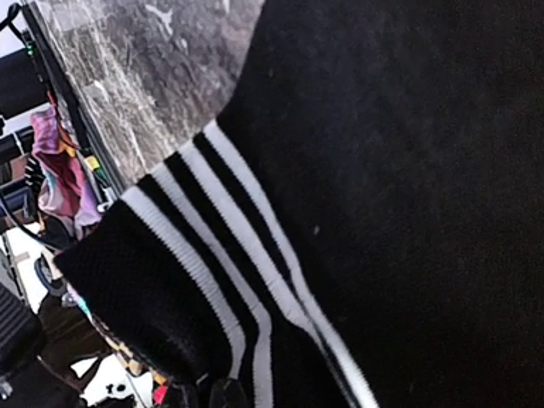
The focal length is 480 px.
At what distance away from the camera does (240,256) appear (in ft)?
0.303

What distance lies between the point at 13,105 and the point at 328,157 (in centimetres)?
43.5

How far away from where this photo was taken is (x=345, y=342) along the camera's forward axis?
93mm

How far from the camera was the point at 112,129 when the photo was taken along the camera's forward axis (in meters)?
0.260

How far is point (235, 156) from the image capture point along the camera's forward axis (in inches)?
3.56

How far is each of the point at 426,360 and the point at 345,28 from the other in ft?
0.167

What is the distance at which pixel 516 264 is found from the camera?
1.88 inches

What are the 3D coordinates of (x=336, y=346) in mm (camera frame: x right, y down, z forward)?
(13, 29, 94)

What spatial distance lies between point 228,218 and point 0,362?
0.050 m

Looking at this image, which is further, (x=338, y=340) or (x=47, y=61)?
(x=47, y=61)

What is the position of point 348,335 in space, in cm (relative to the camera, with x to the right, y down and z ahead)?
(1.5, 2.5, 9.1)

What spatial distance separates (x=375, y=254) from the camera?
0.238ft

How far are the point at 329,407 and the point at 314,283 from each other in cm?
2.7

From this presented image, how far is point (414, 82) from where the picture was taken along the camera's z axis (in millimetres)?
50

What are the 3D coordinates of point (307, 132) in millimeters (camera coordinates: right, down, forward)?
(5, -11, 73)

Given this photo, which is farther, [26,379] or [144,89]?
[144,89]

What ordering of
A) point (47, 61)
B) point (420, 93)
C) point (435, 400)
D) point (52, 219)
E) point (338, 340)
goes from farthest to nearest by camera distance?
point (52, 219)
point (47, 61)
point (338, 340)
point (435, 400)
point (420, 93)

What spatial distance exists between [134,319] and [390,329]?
0.045 m

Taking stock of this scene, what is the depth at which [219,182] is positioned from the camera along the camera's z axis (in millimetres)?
91

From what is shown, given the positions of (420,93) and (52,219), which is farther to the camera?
(52,219)

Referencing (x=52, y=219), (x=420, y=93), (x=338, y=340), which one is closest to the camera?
(x=420, y=93)

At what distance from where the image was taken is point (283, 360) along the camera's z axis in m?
0.092

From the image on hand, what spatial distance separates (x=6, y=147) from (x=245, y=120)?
1.954ft
